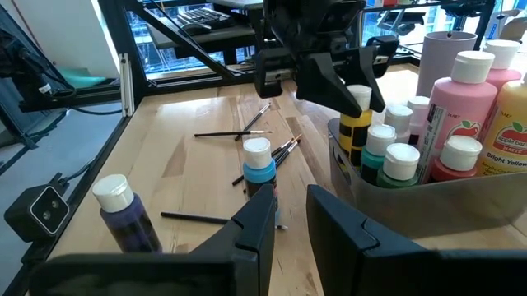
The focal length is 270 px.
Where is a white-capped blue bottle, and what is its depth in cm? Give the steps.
Location: (258, 164)
Edge pixels: (244, 179), (275, 177)
Apparent span = √((275 − 244)² + (179 − 177)²) = 31 px
Physical span ≈ 3.2 cm
Depth = focal length × physical span / apparent span = 270 × 3.2 / 31 = 27.9 cm
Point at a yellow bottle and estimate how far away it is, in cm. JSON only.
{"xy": [502, 159], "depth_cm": 24.8}
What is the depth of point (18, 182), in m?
1.81
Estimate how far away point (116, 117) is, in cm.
59.0
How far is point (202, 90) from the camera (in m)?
0.68
